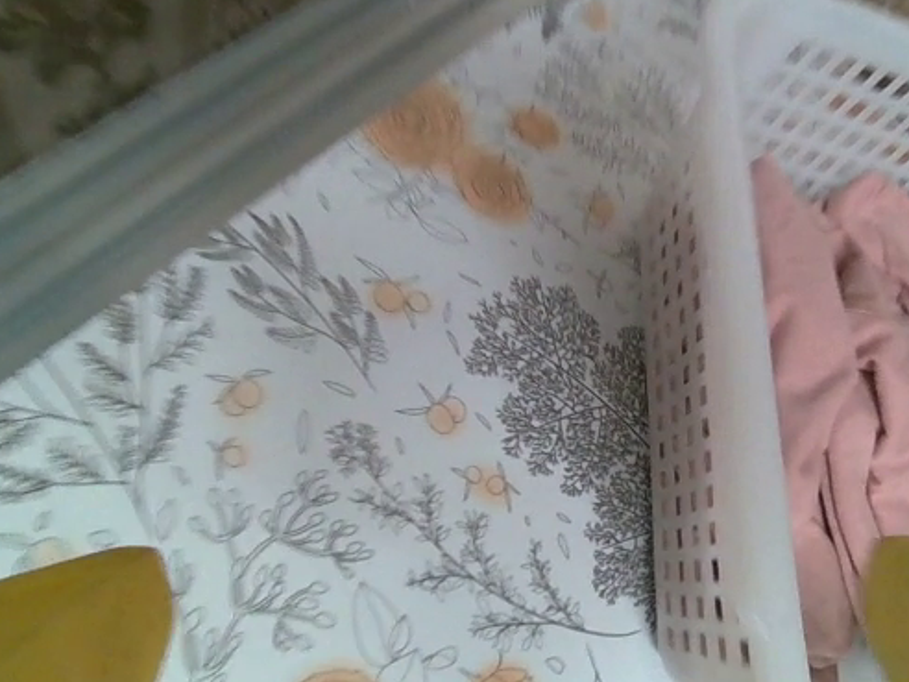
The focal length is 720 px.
[request] If the aluminium frame post near <278, 124> is struck on the side facing toward the pink tee near <904, 365>, which way does it get knocked from the camera's view, left or right?
[reply] Left
[request] Which way should the wrist shift in the image, left or right, to go from hovering above the aluminium frame post near <278, 124> to hovering above the pink tee near <904, 365>?
[reply] Right
